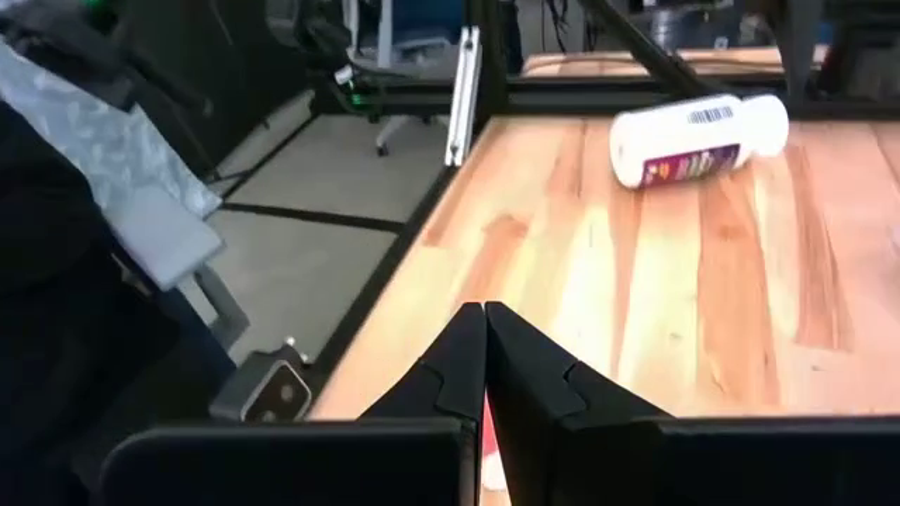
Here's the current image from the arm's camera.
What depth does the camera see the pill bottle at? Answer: It's 37.4 cm away.
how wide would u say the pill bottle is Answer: I'd say 6.3 cm.
